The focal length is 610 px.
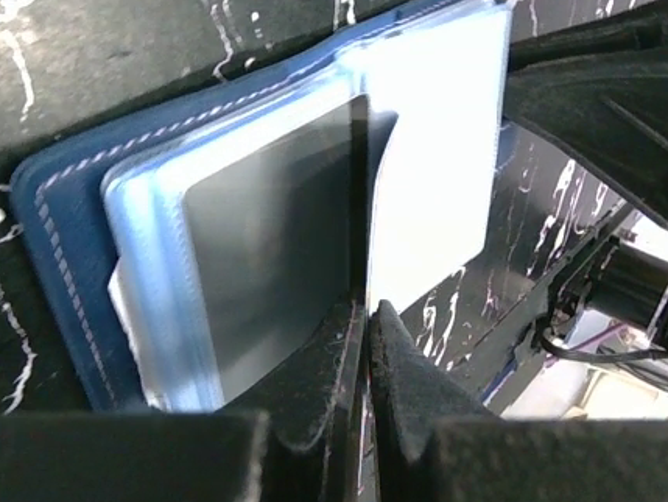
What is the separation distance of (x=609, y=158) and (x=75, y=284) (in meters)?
0.161

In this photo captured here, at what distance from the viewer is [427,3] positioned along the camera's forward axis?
0.162m

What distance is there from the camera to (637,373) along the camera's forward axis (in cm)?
80.0

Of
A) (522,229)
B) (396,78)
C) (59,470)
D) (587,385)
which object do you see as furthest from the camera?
(587,385)

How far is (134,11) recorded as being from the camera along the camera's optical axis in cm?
10.2

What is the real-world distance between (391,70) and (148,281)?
7.7 centimetres

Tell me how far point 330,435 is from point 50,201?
0.061 meters

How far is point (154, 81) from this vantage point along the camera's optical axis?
11.1 cm

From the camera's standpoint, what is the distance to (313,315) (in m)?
0.165

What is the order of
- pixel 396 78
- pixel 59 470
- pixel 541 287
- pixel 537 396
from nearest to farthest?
pixel 59 470 → pixel 396 78 → pixel 541 287 → pixel 537 396

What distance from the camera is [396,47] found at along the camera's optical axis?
14.8cm

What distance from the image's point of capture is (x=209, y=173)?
11.5 cm

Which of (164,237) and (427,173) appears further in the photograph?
(427,173)

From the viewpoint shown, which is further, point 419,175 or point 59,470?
point 419,175

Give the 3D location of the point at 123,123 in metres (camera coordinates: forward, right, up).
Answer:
(0.107, -0.036, 0.022)

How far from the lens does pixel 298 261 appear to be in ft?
0.492

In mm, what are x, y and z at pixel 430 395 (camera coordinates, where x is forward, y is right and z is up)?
(87, 14, -20)

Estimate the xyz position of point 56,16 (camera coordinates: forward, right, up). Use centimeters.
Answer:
(9.3, -4.2, 3.5)

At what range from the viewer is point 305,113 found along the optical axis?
131 mm

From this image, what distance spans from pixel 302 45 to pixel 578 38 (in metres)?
0.104

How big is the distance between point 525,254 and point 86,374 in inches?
10.80

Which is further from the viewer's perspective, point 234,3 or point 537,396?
point 537,396

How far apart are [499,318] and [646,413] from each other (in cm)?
61.7
